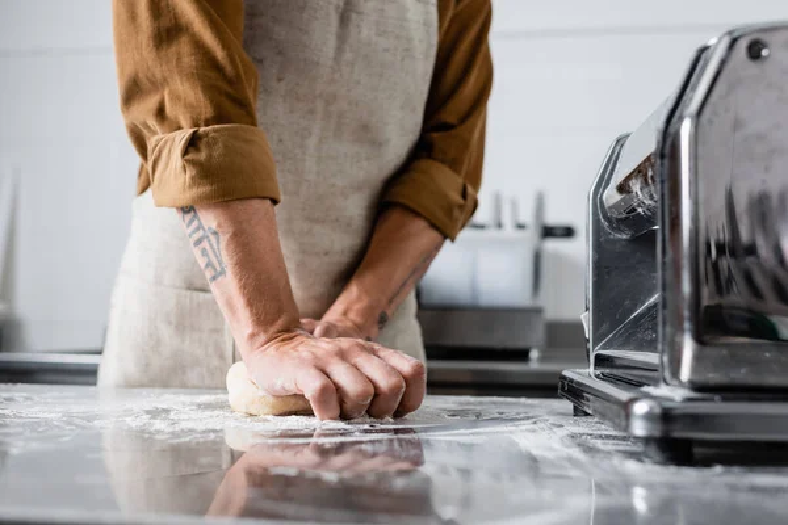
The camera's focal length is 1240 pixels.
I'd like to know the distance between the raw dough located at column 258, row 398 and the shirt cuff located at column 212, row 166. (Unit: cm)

24.3 cm.

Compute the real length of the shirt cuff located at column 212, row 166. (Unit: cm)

12.6 cm.

